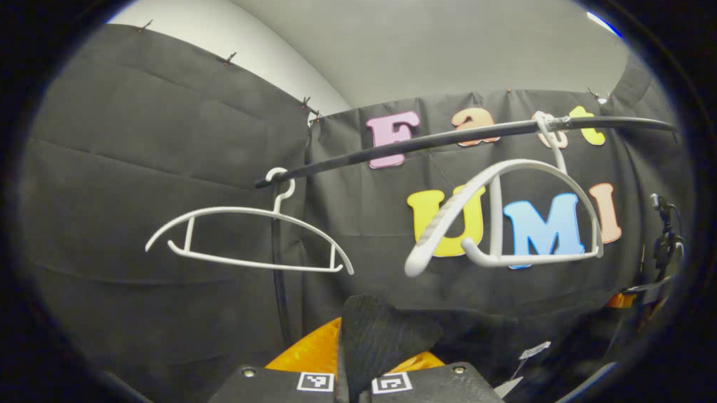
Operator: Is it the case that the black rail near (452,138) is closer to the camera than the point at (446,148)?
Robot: Yep
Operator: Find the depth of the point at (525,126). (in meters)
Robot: Its depth is about 0.210 meters.
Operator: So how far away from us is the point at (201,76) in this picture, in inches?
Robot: 26.5 inches.
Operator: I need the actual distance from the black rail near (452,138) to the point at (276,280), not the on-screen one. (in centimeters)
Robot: My estimate is 39.0 centimeters.
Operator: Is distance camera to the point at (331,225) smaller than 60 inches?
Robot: Yep
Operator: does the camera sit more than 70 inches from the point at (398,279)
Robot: Nope
